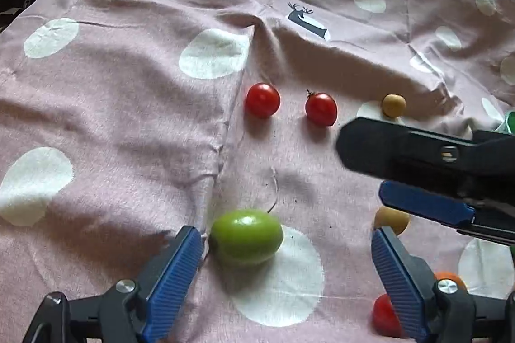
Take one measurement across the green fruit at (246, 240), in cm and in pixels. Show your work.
Actual span ~ 3.2 cm
Edges: (243, 209), (250, 266)
Span in pixels = sqrt((250 - 243)**2 + (266 - 209)**2) = 57 px
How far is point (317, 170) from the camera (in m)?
0.218
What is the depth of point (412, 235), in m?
0.213
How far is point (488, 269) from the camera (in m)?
0.195
